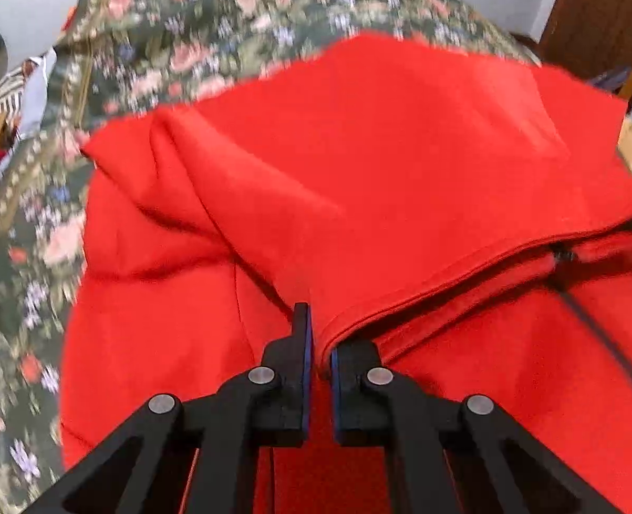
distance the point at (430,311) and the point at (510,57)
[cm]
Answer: approximately 49.6 cm
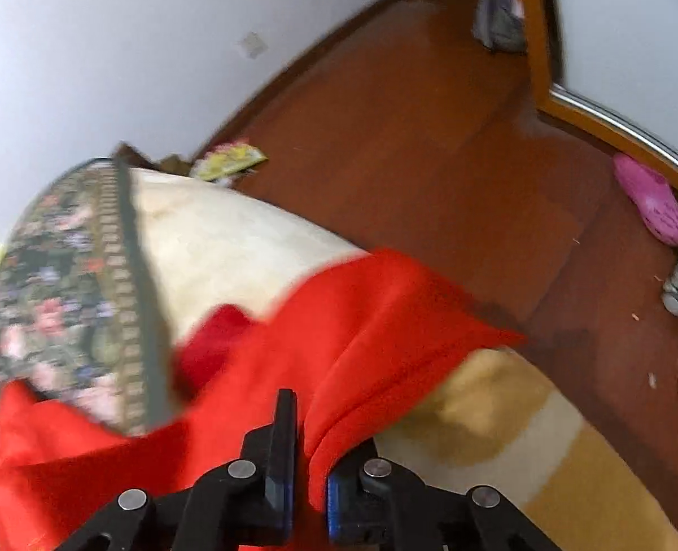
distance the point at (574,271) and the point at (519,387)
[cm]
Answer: approximately 59.9 cm
